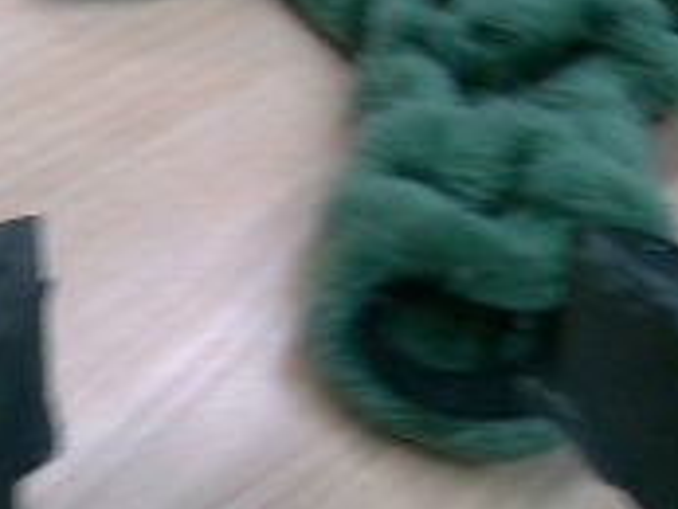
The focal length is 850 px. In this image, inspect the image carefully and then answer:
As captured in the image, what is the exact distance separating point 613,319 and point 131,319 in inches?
3.04

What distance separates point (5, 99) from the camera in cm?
15.8

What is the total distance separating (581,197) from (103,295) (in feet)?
0.261

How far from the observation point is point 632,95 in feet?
0.573

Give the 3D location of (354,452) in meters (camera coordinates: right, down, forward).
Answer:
(0.002, 0.031, 0.134)

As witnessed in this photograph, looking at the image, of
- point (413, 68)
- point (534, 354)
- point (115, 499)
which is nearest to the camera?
point (115, 499)

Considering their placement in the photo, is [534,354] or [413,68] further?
[413,68]

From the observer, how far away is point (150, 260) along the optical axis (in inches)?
5.72

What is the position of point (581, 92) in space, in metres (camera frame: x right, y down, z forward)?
(0.045, -0.031, 0.170)

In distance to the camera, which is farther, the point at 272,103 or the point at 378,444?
the point at 272,103

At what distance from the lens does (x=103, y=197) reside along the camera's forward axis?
0.494 ft

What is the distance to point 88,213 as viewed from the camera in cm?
14.7

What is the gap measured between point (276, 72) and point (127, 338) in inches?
3.05

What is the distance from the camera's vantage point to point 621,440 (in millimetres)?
89

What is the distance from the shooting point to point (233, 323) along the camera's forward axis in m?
0.143

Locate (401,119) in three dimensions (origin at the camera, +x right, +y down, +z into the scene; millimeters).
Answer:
(11, -24, 156)

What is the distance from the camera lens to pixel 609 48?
7.04 inches

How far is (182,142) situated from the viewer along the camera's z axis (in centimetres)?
16.5

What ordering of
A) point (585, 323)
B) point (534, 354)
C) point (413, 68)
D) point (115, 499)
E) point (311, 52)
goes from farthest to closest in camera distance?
point (311, 52)
point (413, 68)
point (534, 354)
point (115, 499)
point (585, 323)

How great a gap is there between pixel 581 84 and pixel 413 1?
38 millimetres

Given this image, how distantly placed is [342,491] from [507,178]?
0.060m

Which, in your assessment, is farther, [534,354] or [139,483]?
[534,354]

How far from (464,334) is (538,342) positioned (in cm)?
1.2
